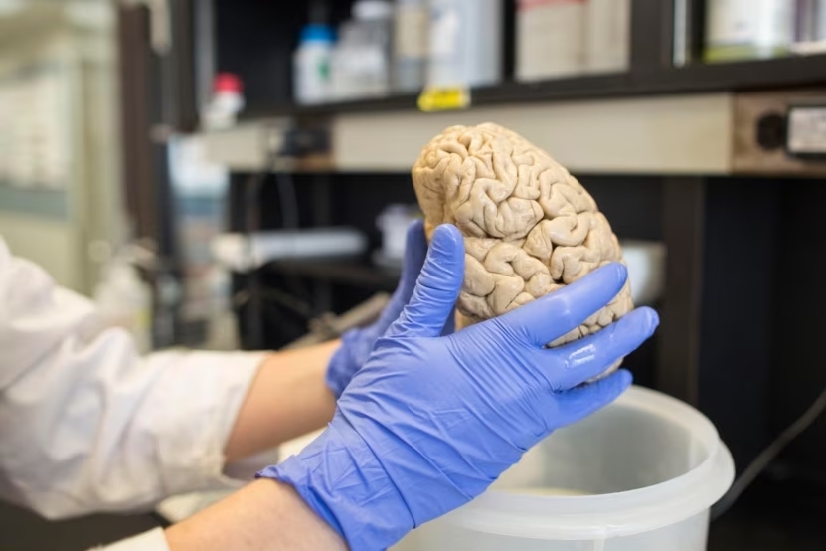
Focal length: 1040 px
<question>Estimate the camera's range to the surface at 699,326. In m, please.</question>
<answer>1.14 meters</answer>
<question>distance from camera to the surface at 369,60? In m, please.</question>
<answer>1.60 meters</answer>
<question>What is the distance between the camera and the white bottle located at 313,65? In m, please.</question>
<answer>1.73 meters</answer>
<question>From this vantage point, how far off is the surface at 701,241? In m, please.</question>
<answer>1.12 meters</answer>
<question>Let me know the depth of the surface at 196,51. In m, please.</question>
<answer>1.80 meters</answer>
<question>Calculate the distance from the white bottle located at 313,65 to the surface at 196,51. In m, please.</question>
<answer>0.23 meters</answer>
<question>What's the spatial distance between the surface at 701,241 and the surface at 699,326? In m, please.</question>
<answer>0.09 meters</answer>
